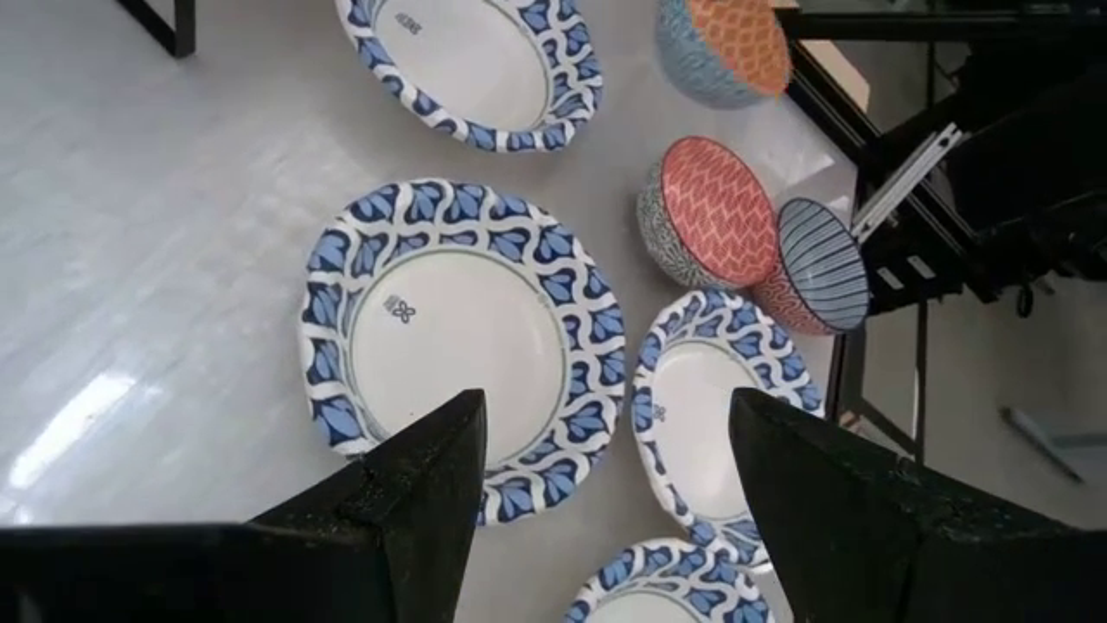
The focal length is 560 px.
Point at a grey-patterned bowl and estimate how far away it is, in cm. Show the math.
Location: (670, 253)
Edge pixels: (644, 188), (698, 287)
Span in pixels = sqrt((698 - 644)^2 + (287 - 188)^2) = 113 px
Actual span: about 8.1 cm
Distance = focal length * actual span / span in pixels = 560 * 8.1 / 113 = 40.1 cm
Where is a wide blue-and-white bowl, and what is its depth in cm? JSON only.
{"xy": [559, 35], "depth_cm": 42.0}
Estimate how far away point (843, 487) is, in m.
0.071
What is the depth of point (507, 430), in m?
0.330
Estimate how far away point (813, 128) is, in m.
0.664
